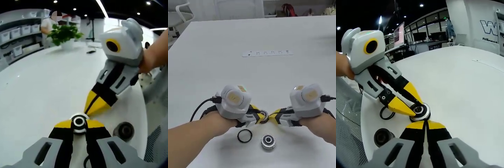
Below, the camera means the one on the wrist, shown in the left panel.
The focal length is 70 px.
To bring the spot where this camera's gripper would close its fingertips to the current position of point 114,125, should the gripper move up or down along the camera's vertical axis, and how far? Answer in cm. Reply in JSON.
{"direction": "down", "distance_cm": 2.2}

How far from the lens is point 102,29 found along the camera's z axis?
130.06 inches

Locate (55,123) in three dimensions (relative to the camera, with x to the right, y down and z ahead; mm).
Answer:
(-58, 81, 130)

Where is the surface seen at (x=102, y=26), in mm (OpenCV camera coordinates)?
(1112, -3273, 3181)

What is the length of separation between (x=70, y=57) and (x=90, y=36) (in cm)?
174.5

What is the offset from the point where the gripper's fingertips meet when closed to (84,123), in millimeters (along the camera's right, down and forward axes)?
(8, 7, 2)

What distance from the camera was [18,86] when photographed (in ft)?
0.728

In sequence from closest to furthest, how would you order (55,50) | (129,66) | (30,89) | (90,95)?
1. (129,66)
2. (90,95)
3. (30,89)
4. (55,50)

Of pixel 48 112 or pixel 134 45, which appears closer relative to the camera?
pixel 134 45

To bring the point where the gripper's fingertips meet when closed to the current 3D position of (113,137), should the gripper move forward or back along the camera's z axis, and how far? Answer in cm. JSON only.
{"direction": "back", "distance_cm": 5.6}

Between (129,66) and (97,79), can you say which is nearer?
(129,66)

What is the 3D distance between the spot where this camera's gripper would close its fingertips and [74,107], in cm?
5.4

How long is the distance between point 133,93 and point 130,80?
13.6 cm

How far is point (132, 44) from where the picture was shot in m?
0.082

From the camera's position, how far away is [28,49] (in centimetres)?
165.4

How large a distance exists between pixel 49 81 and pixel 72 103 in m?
0.136

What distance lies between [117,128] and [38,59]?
0.671 metres

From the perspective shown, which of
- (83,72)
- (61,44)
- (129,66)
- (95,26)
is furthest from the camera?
(95,26)

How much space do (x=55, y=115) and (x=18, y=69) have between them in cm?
51.5

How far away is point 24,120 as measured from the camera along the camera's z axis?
0.119 metres

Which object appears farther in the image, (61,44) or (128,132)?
(61,44)

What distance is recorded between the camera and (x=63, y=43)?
2.135 ft

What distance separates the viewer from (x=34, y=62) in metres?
0.465

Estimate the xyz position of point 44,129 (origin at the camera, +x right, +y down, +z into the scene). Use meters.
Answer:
(-0.078, 0.092, 0.114)

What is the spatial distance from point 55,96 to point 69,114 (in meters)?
0.074

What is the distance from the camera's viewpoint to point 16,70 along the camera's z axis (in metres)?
0.372

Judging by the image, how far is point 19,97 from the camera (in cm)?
17.7
